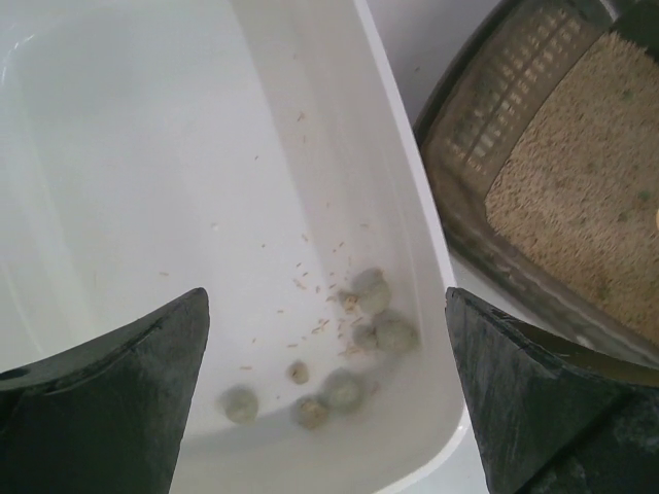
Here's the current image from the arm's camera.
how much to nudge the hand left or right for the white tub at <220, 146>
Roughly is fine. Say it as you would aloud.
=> left ten centimetres
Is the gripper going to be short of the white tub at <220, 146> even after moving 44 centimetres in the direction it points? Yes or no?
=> no
